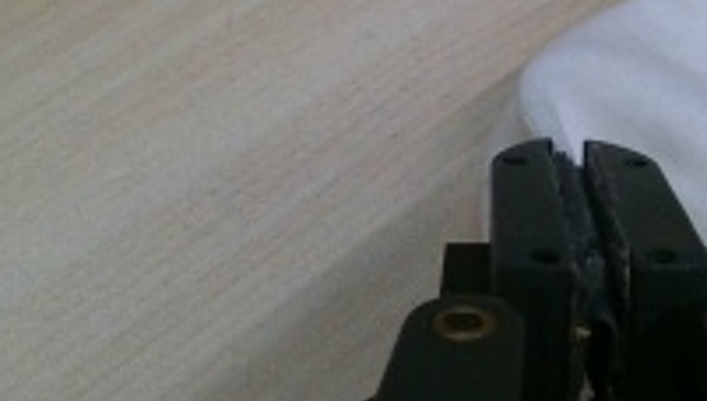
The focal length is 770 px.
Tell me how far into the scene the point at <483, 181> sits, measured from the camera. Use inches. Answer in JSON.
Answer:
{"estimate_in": 5}
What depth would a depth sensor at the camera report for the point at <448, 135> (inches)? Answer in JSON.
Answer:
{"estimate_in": 5}
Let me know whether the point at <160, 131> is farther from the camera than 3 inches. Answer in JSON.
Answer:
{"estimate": true}
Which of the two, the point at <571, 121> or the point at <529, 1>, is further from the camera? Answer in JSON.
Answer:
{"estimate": "point at <529, 1>"}
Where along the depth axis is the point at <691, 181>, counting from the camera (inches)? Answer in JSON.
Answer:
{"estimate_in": 4}
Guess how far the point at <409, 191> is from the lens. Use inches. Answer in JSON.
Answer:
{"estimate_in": 5}
